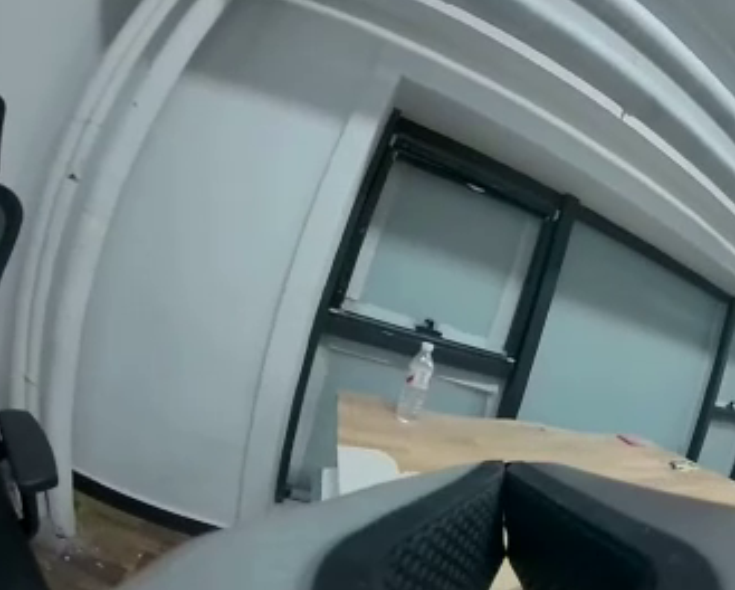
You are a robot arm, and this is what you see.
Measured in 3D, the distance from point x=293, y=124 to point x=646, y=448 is 185.0 cm.
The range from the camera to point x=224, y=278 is 113.5 cm.
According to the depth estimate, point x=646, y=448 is 100.1 cm from the camera.
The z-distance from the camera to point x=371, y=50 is 111.5 cm.
